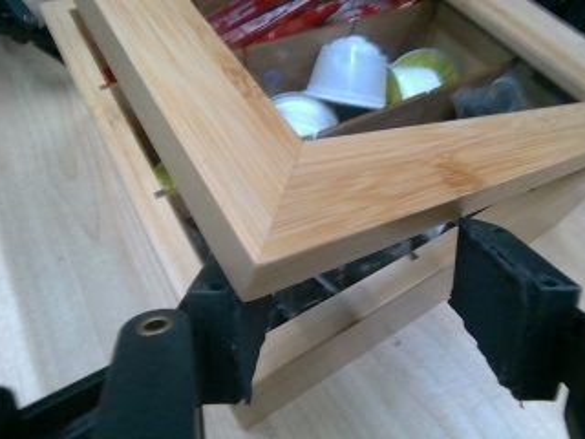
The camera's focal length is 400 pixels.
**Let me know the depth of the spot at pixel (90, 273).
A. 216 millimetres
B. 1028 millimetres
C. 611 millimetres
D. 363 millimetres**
A.

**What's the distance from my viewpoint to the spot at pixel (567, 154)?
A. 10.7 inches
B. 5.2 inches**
B.

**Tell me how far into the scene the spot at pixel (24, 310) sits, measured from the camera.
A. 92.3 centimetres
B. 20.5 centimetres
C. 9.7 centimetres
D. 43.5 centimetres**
B.

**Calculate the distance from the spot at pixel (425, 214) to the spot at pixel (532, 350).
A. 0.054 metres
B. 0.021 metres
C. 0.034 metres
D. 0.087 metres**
C.

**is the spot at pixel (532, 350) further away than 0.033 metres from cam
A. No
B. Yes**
B.

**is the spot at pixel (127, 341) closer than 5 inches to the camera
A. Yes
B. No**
A.

